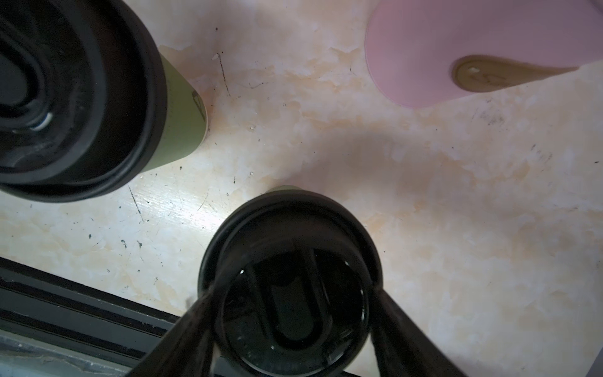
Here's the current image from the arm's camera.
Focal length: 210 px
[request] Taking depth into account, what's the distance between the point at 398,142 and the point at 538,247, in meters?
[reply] 0.197 m
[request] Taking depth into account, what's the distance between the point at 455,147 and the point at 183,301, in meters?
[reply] 0.310 m
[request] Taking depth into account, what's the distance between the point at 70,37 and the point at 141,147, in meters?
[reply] 0.039 m
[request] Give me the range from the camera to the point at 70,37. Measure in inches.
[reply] 2.8 in
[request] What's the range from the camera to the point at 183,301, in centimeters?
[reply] 21.3 cm
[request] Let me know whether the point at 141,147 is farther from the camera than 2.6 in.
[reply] Yes
